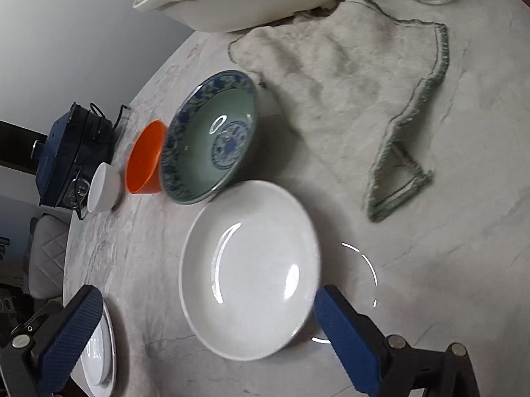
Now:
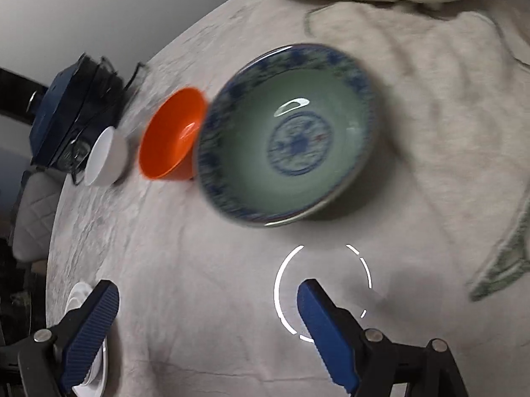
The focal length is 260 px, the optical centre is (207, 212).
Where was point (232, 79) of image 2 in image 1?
[179, 109]
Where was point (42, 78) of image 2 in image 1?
[39, 127]
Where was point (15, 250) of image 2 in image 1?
[31, 290]
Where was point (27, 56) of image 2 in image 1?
[23, 107]
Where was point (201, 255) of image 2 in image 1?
[177, 244]
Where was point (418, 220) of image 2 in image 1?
[316, 175]
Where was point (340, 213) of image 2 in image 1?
hidden
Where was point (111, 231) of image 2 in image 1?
[113, 247]
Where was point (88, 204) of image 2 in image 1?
[93, 232]
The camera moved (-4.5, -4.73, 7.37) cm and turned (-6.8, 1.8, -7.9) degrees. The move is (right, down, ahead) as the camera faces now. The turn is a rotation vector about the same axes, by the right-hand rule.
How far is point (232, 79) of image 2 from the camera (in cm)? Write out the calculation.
Same point in image 1: (179, 109)
Lens distortion: too large to triangulate
Depth ≈ 21.0 cm
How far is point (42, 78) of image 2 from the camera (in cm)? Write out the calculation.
Same point in image 1: (39, 127)
Lens distortion: too large to triangulate
Depth ≈ 104.3 cm
